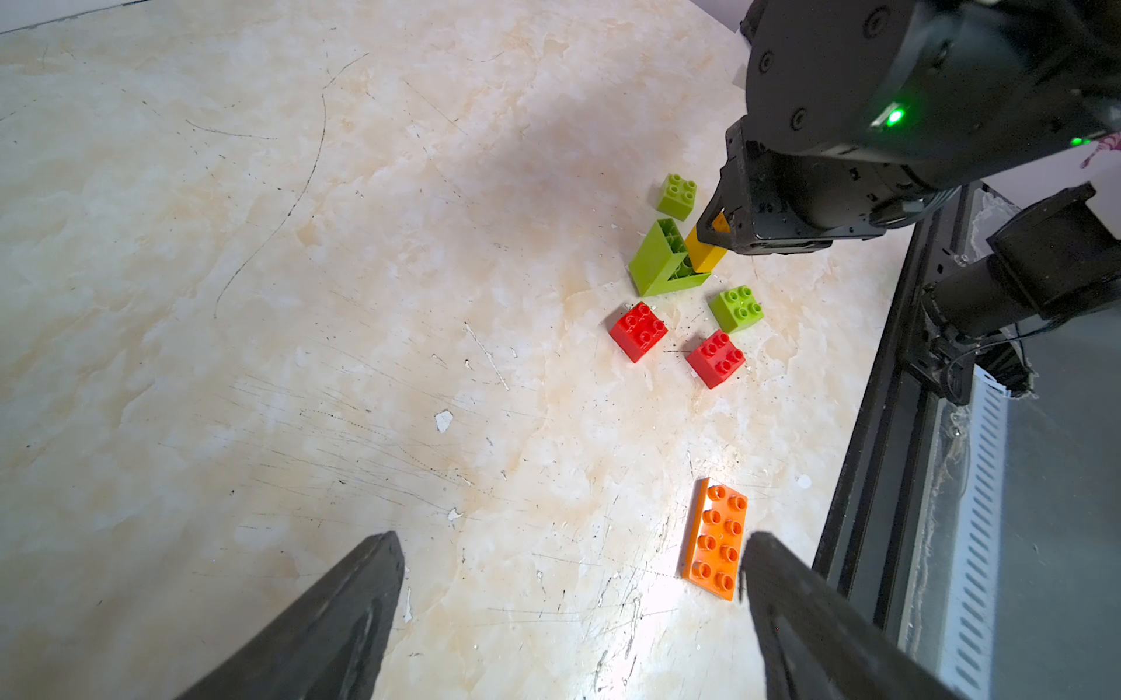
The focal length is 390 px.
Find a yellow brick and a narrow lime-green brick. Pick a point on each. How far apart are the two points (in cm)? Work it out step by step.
Yellow brick: at (706, 254), depth ~ 31.7 cm
Narrow lime-green brick: at (737, 312), depth ~ 33.1 cm
Offset in the image plane ~ 5.4 cm
Depth offset = 33.1 - 31.7 = 1.4 cm
Distance = sqrt(offset in the image plane**2 + depth offset**2) = sqrt(5.4**2 + 1.4**2) = 5.6 cm
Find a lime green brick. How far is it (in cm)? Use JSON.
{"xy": [663, 273], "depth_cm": 31.1}
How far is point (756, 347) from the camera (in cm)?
34.7
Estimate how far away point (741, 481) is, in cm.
29.1
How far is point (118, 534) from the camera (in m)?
0.20
